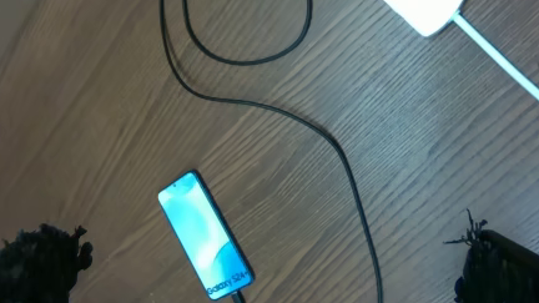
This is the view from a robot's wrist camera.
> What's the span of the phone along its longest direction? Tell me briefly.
About 0.157 m, I think.
